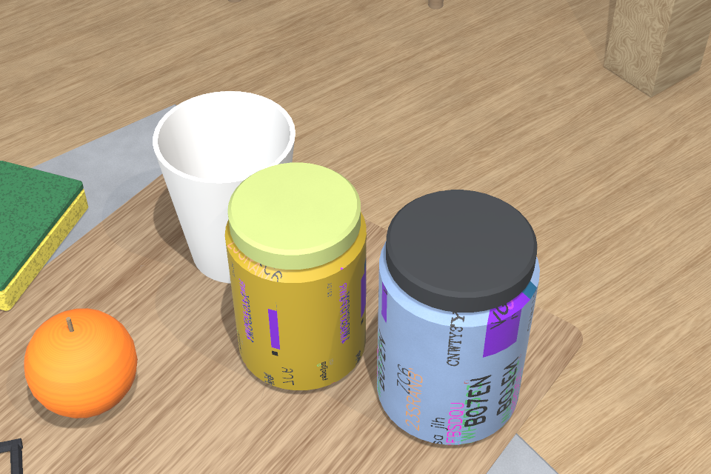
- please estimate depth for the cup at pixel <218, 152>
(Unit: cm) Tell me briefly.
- The estimated depth of the cup at pixel <218, 152> from the camera is 70 cm.
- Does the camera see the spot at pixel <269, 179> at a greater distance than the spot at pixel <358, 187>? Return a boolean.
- False
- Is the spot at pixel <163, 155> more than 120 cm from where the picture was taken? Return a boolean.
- False
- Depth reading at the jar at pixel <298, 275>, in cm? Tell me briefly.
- Relative to the camera, the jar at pixel <298, 275> sits at a depth of 57 cm.
